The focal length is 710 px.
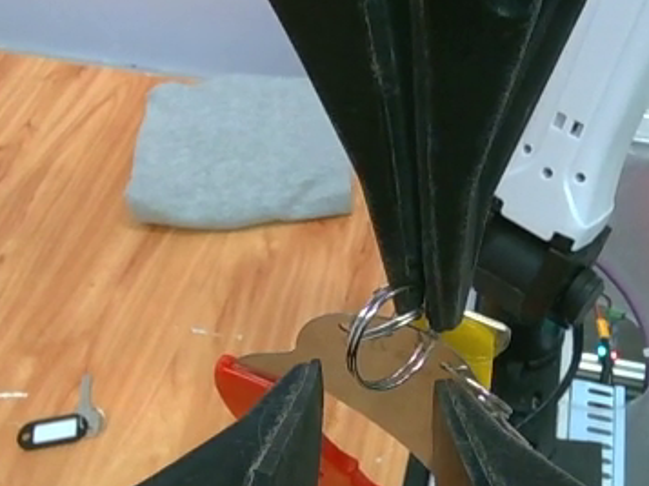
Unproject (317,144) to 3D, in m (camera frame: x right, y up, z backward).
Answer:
(-0.005, 0.088, -0.656)

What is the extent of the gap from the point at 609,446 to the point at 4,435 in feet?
1.41

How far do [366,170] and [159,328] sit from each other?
0.47 m

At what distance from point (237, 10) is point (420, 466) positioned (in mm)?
508

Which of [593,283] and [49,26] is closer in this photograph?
[593,283]

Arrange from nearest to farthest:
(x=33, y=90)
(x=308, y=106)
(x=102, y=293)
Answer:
(x=102, y=293) < (x=308, y=106) < (x=33, y=90)

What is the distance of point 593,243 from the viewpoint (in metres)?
0.41

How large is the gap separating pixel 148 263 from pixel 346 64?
0.52 m

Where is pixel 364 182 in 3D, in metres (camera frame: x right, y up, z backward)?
(0.007, 0.010, -0.126)

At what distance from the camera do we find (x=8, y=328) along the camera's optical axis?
568 mm

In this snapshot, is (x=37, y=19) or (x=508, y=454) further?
(x=37, y=19)

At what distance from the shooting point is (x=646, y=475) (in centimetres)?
46.3

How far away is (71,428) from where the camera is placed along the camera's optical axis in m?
0.50

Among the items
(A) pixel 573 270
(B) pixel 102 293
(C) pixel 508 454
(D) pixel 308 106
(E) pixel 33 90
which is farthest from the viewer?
(E) pixel 33 90

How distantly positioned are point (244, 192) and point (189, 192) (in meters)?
0.05

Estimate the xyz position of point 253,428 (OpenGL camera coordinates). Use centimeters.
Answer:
(-1.1, -2.8, -10.7)

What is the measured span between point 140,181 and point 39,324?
14.8 cm

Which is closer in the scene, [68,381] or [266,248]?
[68,381]

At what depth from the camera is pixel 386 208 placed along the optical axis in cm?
12.8

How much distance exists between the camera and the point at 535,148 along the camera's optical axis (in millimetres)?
392

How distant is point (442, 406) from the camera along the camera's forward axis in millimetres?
118

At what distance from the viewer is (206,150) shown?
0.66 m

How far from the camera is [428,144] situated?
0.380 ft
